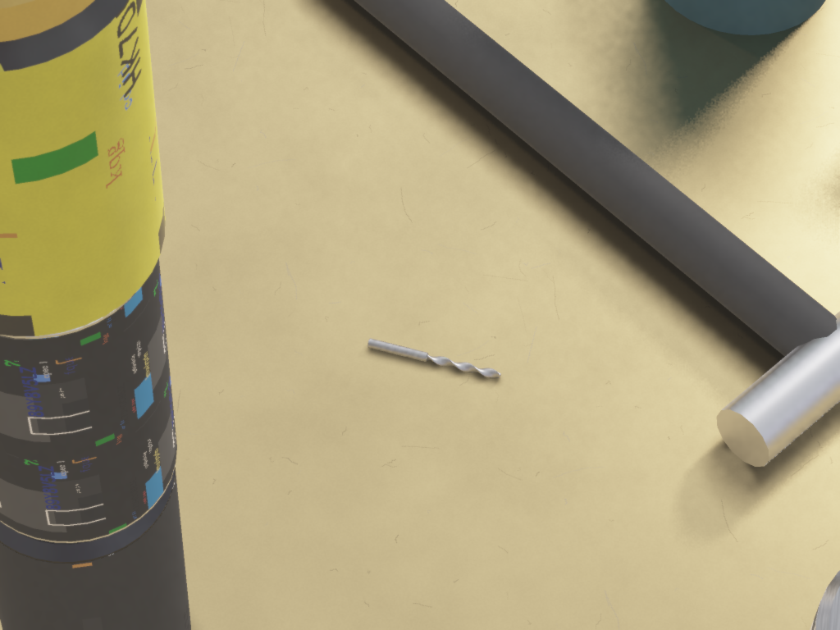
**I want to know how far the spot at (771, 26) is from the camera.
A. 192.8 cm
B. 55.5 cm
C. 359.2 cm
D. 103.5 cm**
D

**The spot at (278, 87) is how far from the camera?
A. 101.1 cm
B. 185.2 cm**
A

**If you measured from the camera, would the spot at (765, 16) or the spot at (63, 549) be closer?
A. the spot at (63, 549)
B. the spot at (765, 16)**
A

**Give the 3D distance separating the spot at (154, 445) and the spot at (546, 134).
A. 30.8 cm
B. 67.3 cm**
A

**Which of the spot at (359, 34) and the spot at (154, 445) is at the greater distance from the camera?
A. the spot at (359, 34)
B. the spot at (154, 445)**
A

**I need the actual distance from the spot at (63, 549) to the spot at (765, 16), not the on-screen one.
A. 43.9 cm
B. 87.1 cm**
A

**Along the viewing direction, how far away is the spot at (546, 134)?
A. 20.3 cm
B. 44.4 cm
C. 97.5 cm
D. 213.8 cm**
C

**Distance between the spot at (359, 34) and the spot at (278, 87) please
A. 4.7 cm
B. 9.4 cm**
A

